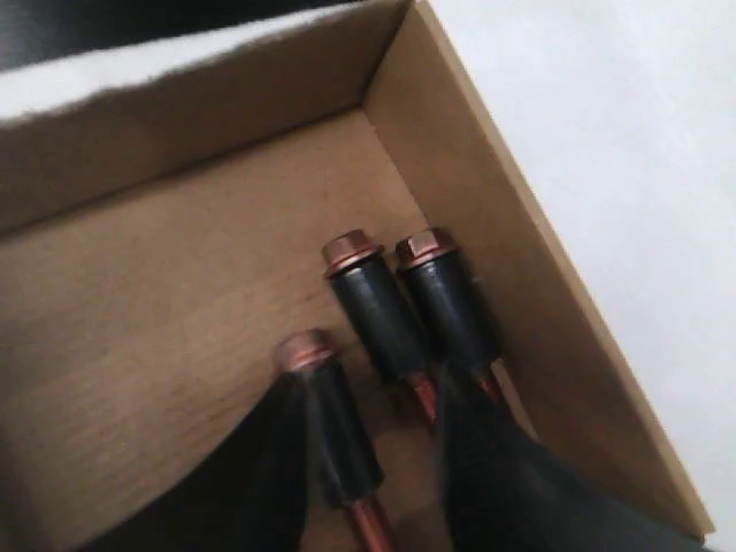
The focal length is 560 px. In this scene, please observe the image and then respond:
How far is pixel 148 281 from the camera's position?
0.553ft

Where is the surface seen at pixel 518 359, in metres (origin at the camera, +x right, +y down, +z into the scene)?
(0.048, 0.032, 0.173)

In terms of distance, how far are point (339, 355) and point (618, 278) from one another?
0.11 meters

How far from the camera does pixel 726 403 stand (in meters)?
0.21

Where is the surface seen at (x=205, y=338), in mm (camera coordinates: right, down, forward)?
(-46, 25, 168)

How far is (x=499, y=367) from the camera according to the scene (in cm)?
18.4

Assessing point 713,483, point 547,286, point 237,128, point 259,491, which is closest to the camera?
point 259,491

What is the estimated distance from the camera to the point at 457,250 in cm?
17.2

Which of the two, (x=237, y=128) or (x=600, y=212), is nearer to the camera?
(x=237, y=128)

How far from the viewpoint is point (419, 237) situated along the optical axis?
0.17 meters

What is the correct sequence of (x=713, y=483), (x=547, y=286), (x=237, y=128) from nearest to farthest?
1. (x=547, y=286)
2. (x=237, y=128)
3. (x=713, y=483)

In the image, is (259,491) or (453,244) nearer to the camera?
(259,491)

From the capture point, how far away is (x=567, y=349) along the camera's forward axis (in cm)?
14.7

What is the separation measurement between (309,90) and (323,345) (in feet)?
0.24

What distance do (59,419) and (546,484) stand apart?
0.13 meters

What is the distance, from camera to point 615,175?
22.0cm

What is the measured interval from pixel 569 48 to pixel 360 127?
0.326ft

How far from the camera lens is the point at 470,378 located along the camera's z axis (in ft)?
0.36

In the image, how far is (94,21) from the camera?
0.18m

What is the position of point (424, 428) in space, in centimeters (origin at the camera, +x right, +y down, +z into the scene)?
(2.0, 5.4, 17.6)

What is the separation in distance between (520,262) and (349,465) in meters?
0.07

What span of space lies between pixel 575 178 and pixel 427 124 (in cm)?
8.5
